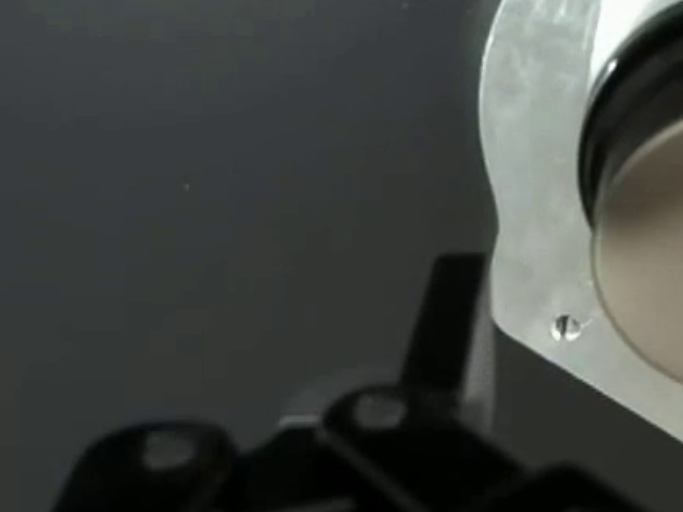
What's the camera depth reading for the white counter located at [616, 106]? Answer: white counter not visible
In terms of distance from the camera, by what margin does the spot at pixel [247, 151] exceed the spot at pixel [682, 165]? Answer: ~0.176 m
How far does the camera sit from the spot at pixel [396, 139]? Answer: ~0.334 m
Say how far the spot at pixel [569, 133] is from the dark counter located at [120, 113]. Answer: ~0.129 m
